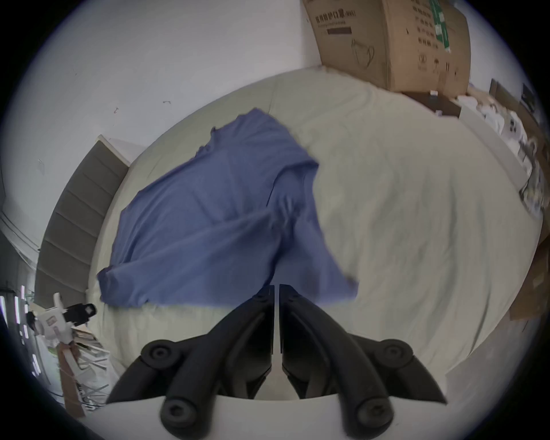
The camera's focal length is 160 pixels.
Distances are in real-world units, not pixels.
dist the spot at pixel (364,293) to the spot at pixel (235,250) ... 16.5 centimeters
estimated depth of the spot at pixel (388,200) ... 17.8 centimeters
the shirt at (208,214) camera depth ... 26.2 centimeters
